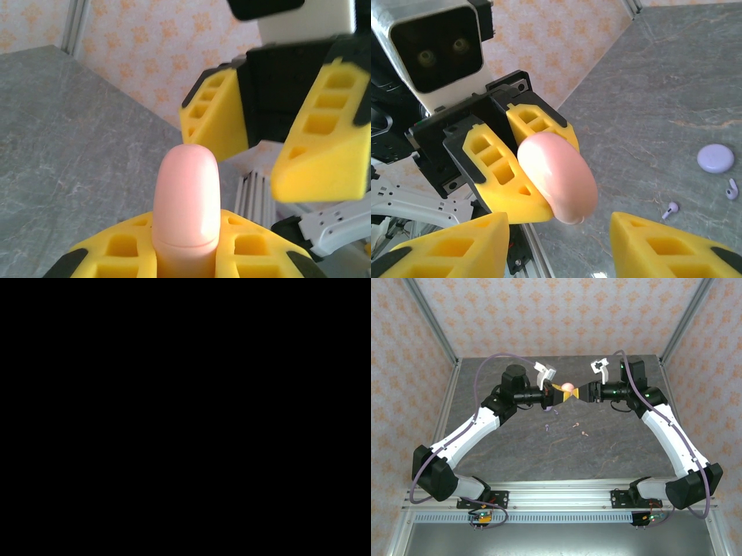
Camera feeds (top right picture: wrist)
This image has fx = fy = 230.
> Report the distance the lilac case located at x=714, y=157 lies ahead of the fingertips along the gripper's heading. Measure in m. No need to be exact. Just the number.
0.24
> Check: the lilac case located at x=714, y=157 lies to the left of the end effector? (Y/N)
N.
